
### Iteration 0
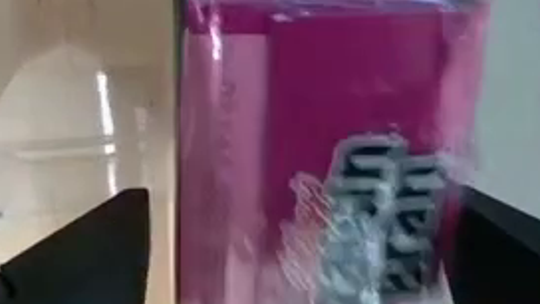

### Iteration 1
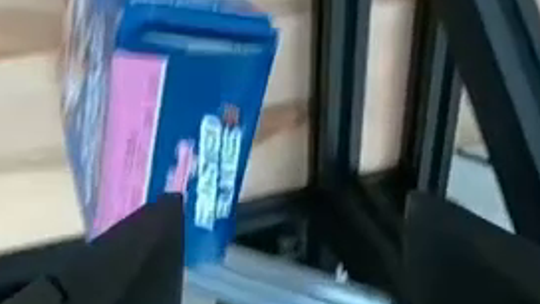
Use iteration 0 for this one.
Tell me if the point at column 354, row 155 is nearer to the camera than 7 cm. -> no
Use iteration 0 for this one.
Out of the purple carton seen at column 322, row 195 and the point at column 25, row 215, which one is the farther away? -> the point at column 25, row 215
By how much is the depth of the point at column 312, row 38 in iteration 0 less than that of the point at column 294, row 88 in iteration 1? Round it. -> 24 cm
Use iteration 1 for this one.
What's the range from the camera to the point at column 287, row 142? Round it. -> 33 cm
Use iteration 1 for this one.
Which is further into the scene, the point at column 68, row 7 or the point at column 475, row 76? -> the point at column 68, row 7
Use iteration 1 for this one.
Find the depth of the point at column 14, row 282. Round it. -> 31 cm
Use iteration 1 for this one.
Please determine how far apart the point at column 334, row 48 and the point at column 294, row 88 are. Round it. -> 4 cm
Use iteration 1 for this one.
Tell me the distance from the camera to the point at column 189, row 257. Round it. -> 19 cm
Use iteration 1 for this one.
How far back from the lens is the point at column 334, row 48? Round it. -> 29 cm
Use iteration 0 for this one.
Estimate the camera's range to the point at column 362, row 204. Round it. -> 9 cm
